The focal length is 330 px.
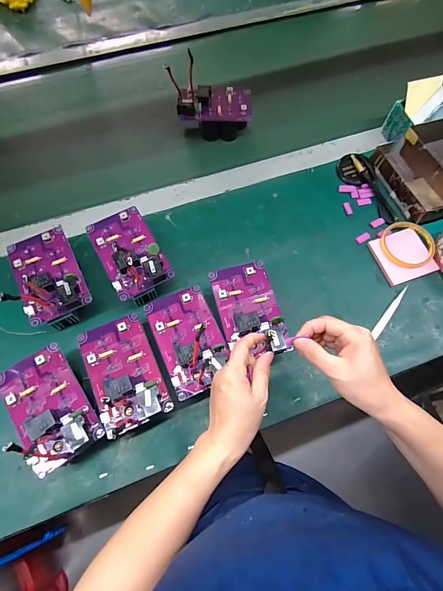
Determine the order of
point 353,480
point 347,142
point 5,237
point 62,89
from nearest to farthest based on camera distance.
1. point 5,237
2. point 347,142
3. point 62,89
4. point 353,480

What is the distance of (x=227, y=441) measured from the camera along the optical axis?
1.027ft

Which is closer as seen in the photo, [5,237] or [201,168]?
[5,237]

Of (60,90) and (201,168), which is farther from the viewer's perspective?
(60,90)

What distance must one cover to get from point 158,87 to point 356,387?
28.25 inches

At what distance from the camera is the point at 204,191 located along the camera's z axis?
1.981 feet

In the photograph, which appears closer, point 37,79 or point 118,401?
point 118,401

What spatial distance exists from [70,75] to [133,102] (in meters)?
0.178

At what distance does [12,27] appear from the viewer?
0.772 m

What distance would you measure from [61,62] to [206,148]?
418mm

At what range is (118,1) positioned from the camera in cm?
82.4

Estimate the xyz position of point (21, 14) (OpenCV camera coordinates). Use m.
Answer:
(-0.480, -0.673, 0.799)

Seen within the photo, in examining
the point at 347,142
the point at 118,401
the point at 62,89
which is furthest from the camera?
the point at 62,89

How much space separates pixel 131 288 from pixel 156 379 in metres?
0.136

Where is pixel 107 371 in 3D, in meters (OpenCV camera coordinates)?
(-0.145, 0.096, 0.423)

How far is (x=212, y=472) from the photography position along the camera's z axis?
0.307m

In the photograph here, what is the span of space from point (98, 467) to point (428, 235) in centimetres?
61.3

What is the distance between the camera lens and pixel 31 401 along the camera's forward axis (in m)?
0.411

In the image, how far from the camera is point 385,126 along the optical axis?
2.135ft

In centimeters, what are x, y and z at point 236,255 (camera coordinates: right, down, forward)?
(2.5, -6.7, 55.3)

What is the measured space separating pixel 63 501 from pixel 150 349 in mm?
210

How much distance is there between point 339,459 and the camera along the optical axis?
3.709ft

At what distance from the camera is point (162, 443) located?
1.446ft
